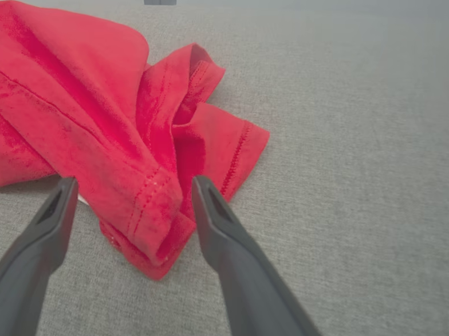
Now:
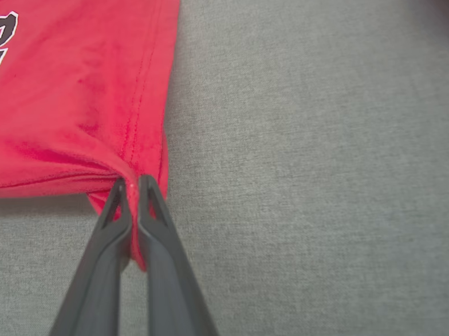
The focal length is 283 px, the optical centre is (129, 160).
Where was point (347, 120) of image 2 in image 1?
out of view
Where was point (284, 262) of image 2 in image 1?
out of view
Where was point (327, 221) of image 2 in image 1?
out of view
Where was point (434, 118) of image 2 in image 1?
out of view
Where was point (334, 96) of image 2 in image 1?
out of view
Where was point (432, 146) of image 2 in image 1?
out of view
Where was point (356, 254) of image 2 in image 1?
out of view
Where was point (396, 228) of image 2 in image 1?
out of view
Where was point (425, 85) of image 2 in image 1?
out of view
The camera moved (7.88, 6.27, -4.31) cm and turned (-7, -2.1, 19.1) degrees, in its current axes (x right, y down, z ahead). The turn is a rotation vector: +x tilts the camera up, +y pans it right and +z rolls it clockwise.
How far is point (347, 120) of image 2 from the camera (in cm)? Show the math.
Match in image 1: out of view, so can't triangulate
Depth by eye ≈ 13.0 cm
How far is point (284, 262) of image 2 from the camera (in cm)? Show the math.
Match in image 1: out of view, so can't triangulate
Depth by eye ≈ 11.9 cm
